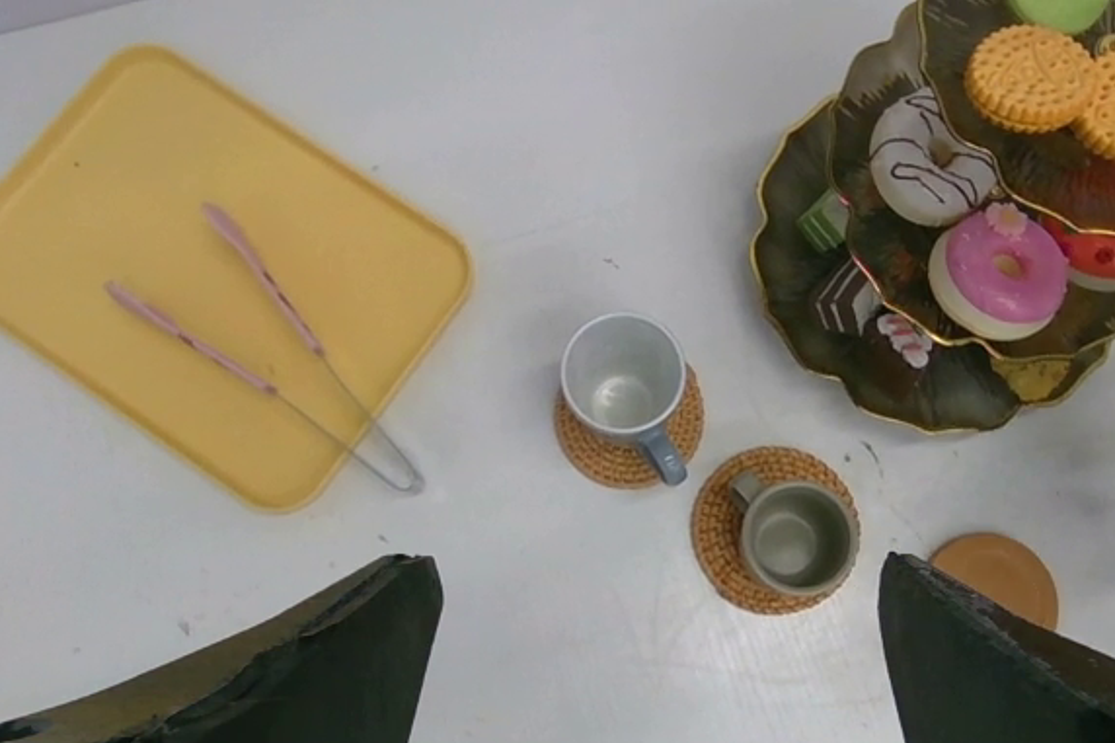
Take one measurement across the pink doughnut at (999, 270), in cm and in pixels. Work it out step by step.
Actual size ≈ 6.6 cm
Edges: (953, 229), (1047, 323)
Apparent size = sqrt((1047 - 953)^2 + (323 - 229)^2) = 133 px
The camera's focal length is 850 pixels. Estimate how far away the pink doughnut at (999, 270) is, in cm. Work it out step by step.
Depth = focal length * actual size / apparent size = 850 * 6.6 / 133 = 42.2 cm
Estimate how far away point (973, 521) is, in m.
0.551
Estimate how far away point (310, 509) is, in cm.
54.0
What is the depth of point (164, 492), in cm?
53.9
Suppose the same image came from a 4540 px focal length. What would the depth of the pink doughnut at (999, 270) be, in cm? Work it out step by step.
Depth = focal length * actual size / apparent size = 4540 * 6.6 / 133 = 225.3 cm
